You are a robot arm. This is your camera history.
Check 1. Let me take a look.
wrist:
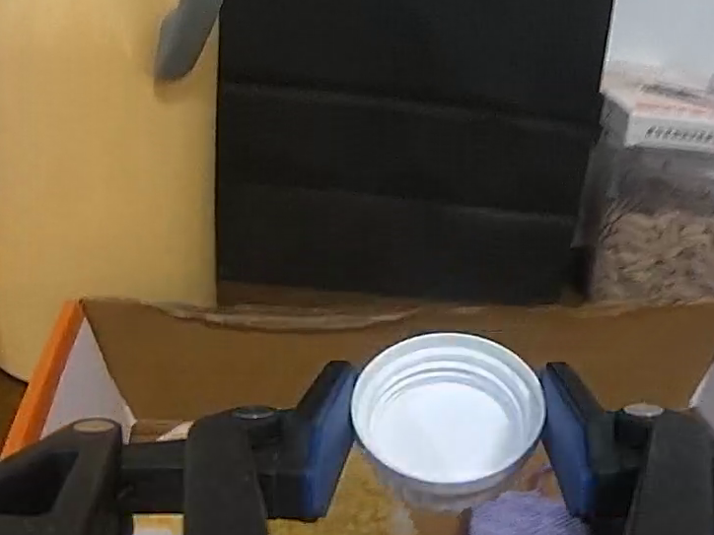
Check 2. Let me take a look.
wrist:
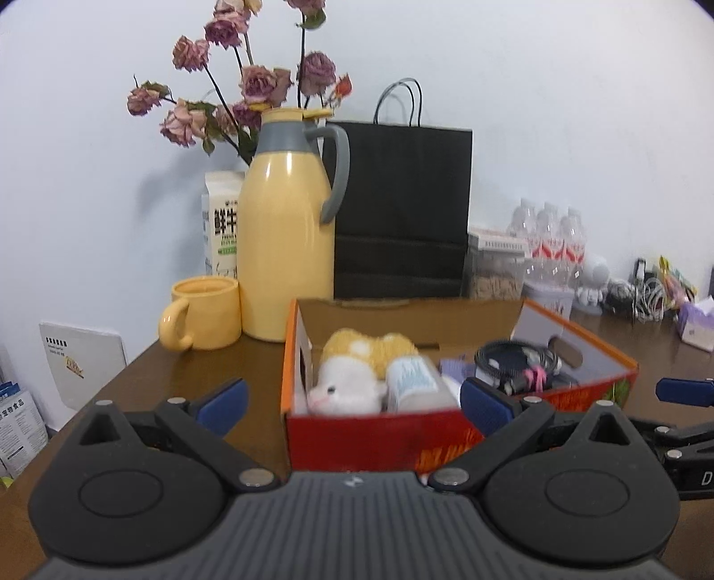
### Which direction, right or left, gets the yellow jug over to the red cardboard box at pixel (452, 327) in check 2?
right

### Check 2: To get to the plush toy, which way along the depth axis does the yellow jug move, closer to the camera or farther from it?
closer

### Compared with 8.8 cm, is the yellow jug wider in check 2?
yes

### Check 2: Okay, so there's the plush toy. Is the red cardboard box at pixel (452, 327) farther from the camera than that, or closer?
farther

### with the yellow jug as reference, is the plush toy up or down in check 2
down

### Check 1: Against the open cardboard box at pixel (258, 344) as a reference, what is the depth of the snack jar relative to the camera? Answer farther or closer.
farther

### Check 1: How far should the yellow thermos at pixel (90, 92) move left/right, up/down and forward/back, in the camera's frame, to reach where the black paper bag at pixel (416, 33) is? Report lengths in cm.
13.3 right, 5.4 up, 14.9 forward

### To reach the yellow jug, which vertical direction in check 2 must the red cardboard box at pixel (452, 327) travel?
up

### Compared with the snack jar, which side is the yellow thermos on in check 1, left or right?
left

